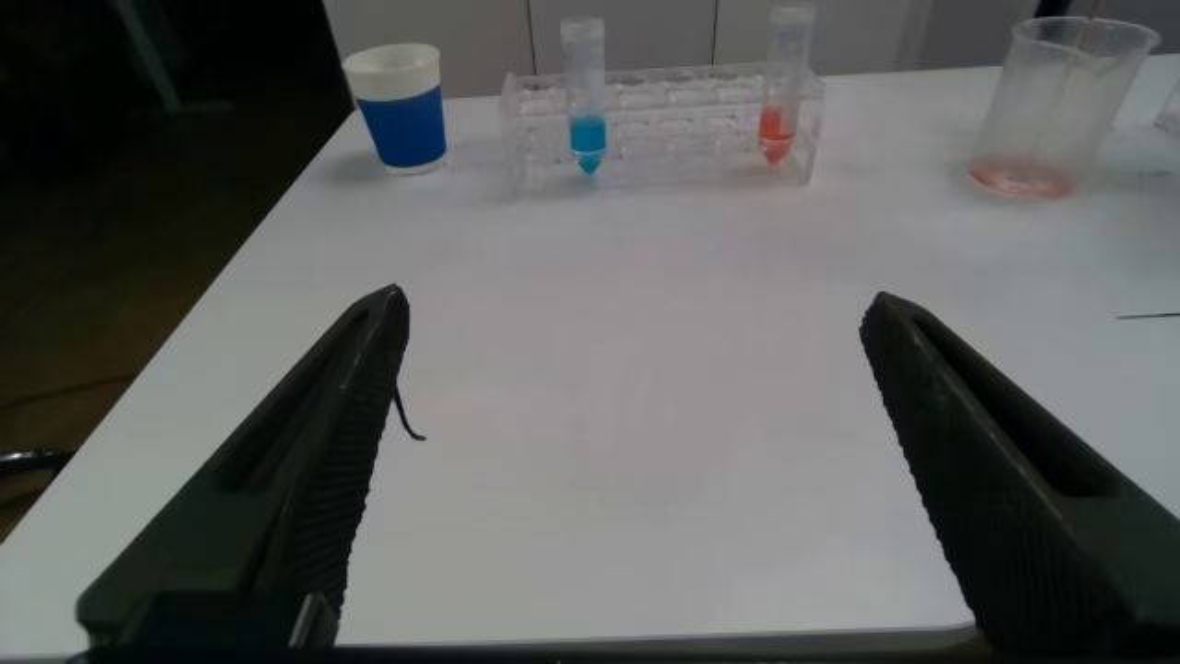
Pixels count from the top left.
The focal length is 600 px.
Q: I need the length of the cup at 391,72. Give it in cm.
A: 10.6 centimetres
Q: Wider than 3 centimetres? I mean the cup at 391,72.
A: yes
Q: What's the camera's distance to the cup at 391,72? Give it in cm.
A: 45.4 centimetres
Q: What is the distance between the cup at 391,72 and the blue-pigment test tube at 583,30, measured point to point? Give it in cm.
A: 15.3 centimetres
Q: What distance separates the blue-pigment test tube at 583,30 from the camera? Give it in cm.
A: 41.2 centimetres
